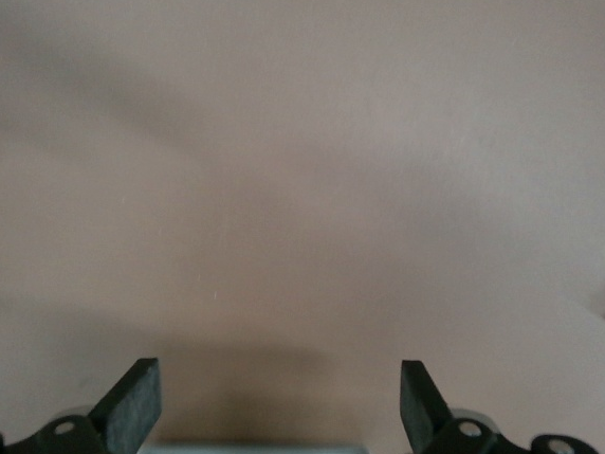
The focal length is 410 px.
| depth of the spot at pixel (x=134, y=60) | 12.7 inches. |
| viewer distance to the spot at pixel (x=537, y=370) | 20.1 inches. |
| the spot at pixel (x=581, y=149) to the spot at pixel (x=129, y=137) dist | 16.6 inches. |
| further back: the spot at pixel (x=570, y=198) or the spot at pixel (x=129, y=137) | The spot at pixel (x=570, y=198). |
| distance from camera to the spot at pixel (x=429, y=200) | 15.7 inches. |
